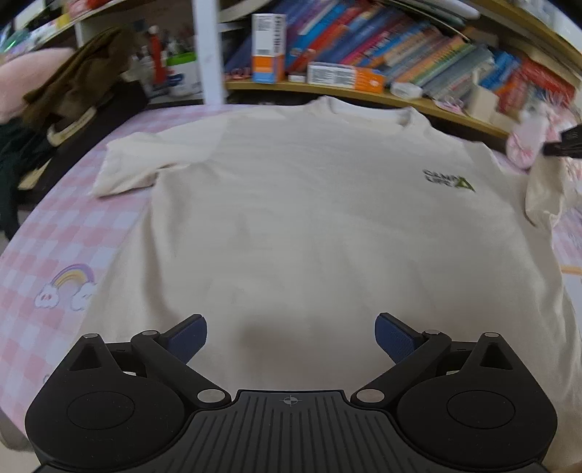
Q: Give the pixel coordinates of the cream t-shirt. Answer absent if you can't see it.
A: 291,218
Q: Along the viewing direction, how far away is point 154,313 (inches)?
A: 7.1
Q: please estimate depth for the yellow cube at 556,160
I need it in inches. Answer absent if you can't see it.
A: absent
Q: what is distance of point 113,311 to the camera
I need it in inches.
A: 7.0
